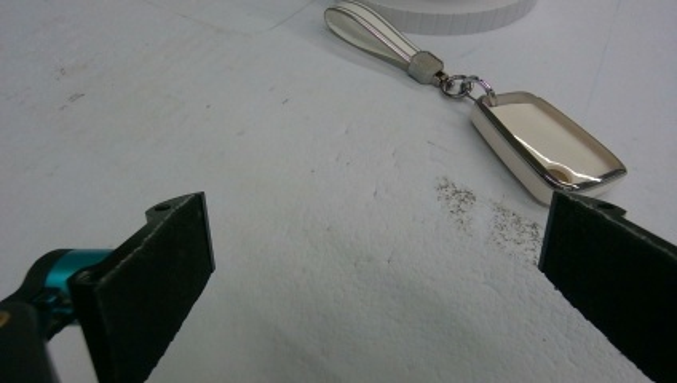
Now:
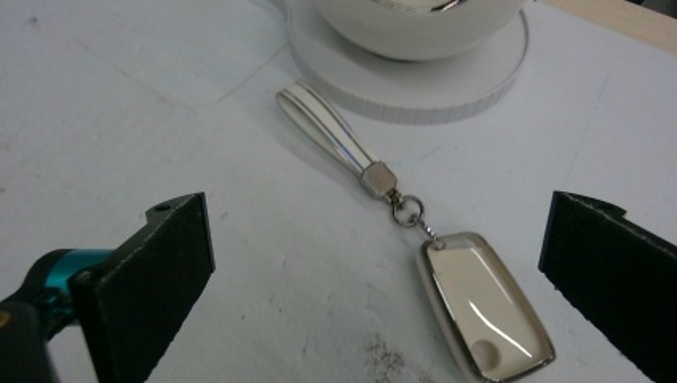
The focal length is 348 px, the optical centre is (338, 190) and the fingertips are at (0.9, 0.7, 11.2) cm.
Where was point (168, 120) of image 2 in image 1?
[226, 43]
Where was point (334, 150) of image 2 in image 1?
[381, 47]
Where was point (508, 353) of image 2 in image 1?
[576, 178]
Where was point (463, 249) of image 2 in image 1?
[519, 104]
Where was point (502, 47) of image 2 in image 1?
out of view
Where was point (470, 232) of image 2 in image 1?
[522, 91]
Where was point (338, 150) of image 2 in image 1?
[386, 43]
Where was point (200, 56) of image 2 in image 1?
[250, 2]
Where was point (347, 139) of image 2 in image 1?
[392, 34]
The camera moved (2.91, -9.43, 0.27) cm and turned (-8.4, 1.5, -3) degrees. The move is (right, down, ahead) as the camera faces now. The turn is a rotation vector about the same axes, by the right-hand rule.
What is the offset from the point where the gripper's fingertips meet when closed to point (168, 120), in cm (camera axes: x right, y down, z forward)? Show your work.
In image 1: (226, 43)
Lens distortion: small
With the camera's turn undone = (226, 43) rotated by (8.4, -1.5, 3) degrees = (216, -30)
Disparity in y = -30 − 120 = -150 px
Pixels from centre = -30 − 190 = -220 px
Depth = (focal length × move down − pixels from centre × move ahead) / disparity = (348 × (-9.43) − (-220) × 0.27) / (-150) = (-3281.64 − (-59.4)) / (-150) = -3222.24 / (-150) = 21.5 cm
Right of the camera = (x − centre x) × depth / focal length = (168 − 338) × 21.5 / 348 = -10.5 cm
Down from the camera = (y − centre y) × depth / focal length = (120 − 190) × 21.5 / 348 = -4.3 cm
From the fingertips = (right, down, depth) − fingertips = (-10.5, -4.3, 21.5) − (0.9, 0.7, 11.2) = (-11.4, -5.0, 10.3) cm
Between the fingers? no
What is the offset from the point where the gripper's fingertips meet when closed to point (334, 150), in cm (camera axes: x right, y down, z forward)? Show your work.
In image 1: (381, 47)
Lens distortion: small
With the camera's turn undone = (381, 47) rotated by (8.4, -1.5, 3) degrees = (384, -14)
Disparity in y = -14 − 150 = -164 px
Pixels from centre = -14 − 190 = -204 px
Depth = (focal length × move down − pixels from centre × move ahead) / disparity = (348 × (-9.43) − (-204) × 0.27) / (-164) = (-3281.64 − (-55.08)) / (-164) = -3226.56 / (-164) = 19.7 cm
Right of the camera = (x − centre x) × depth / focal length = (334 − 338) × 19.7 / 348 = -0.2 cm
Down from the camera = (y − centre y) × depth / focal length = (150 − 190) × 19.7 / 348 = -2.3 cm
From the fingertips = (right, down, depth) − fingertips = (-0.2, -2.3, 19.7) − (0.9, 0.7, 11.2) = (-1.1, -3.0, 8.5) cm
Between the fingers? no
